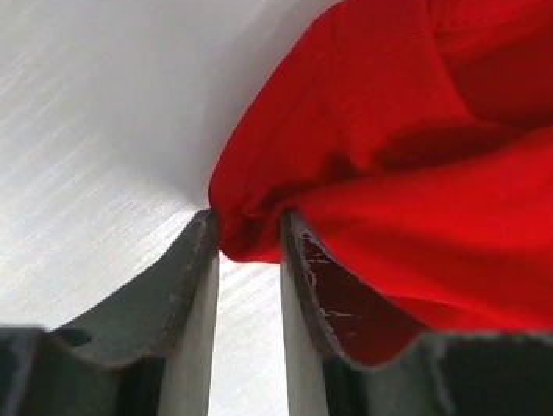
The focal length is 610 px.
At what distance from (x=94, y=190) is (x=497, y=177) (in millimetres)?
97

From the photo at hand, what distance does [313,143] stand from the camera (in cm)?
14.3

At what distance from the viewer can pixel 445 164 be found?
14.4 centimetres

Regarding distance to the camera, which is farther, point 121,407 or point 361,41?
point 361,41

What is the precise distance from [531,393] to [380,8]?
10.9cm

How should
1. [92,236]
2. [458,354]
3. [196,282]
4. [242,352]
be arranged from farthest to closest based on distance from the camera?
[242,352] > [92,236] > [196,282] > [458,354]

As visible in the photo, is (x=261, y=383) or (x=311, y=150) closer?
(x=311, y=150)

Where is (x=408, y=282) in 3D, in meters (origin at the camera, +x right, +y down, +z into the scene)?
(0.033, 0.018, 0.156)

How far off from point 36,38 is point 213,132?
4.6 centimetres

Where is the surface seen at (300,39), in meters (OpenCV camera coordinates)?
(0.005, -0.038, 0.134)

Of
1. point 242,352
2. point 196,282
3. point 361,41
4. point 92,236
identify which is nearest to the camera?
point 196,282

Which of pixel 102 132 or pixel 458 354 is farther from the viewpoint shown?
pixel 102 132

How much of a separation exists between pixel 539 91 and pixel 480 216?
0.032m

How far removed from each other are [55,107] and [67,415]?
0.112 meters

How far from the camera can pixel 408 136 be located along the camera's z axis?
0.141m

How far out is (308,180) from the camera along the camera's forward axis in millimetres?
147

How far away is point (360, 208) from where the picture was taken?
0.480 feet

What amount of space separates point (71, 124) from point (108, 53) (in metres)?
0.020

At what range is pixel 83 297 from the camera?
6.59 inches

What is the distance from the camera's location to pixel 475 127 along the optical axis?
0.458 feet

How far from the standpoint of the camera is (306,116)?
0.140m

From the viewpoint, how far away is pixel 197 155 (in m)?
0.150

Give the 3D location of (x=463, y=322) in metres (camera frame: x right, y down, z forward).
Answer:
(0.049, 0.030, 0.165)
